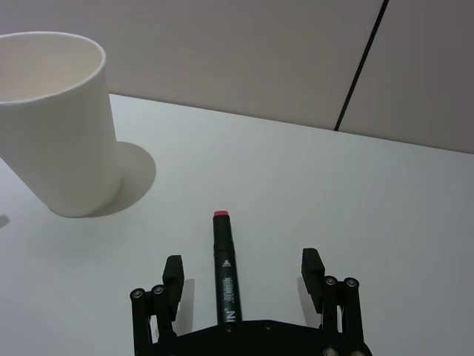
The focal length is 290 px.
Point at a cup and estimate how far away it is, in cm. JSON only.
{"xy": [59, 125], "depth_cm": 17.1}
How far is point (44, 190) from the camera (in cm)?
21.0
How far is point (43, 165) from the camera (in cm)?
19.0
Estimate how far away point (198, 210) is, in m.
0.252
